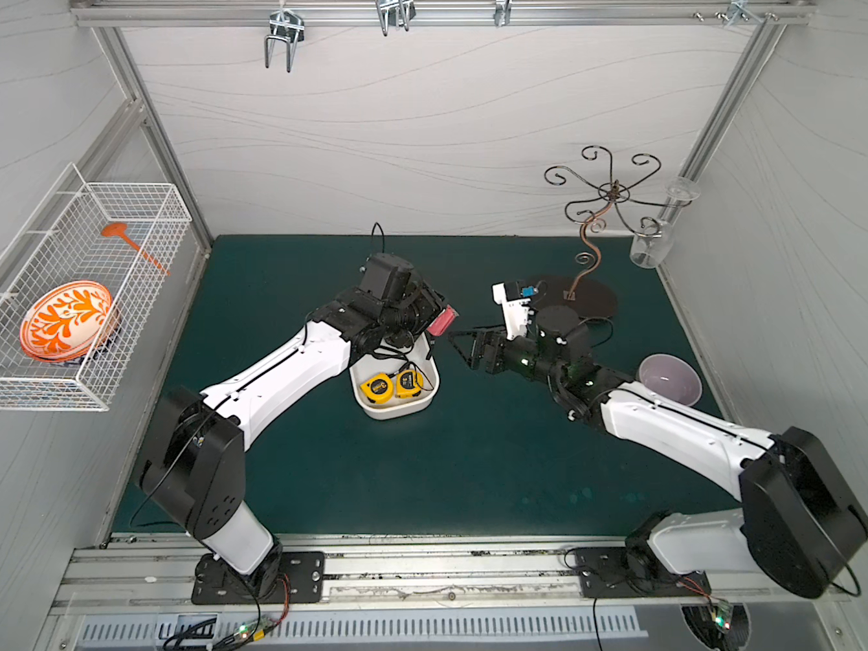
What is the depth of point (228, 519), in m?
0.474
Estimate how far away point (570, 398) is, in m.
0.645
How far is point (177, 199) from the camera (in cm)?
78.3
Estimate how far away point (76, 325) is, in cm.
65.1
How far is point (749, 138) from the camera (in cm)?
94.1
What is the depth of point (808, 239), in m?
0.800
